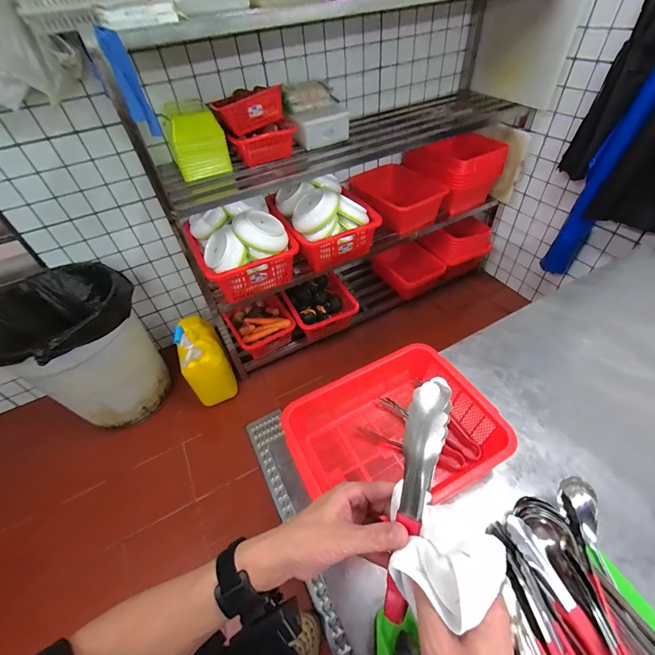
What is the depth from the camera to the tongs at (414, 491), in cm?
30.4
